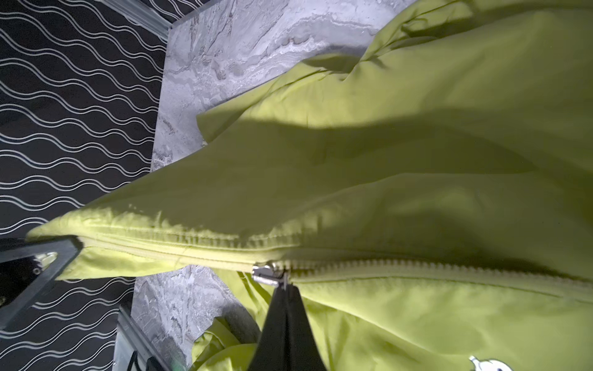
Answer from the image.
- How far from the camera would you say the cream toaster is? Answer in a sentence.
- I don't see a cream toaster.
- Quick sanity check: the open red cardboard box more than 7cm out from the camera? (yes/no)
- This photo doesn't show any open red cardboard box.
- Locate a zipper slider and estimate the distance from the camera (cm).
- (267, 274), 9.7cm
